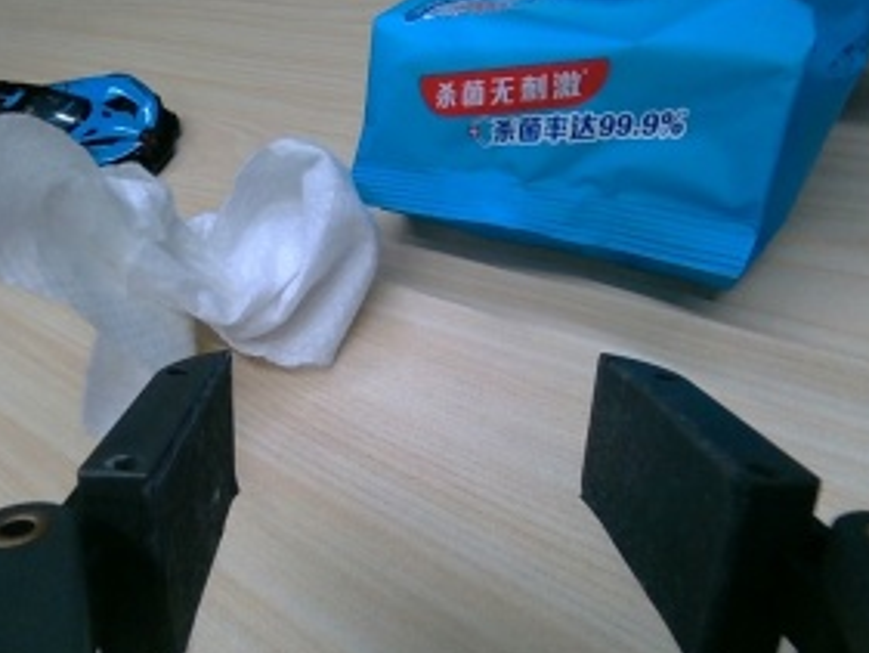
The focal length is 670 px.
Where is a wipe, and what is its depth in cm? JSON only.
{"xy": [604, 109], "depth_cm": 16.0}
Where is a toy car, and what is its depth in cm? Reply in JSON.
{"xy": [103, 109], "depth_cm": 29.0}
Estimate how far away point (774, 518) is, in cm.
6.7
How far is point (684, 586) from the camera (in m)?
0.076
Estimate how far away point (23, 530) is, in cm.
6.7
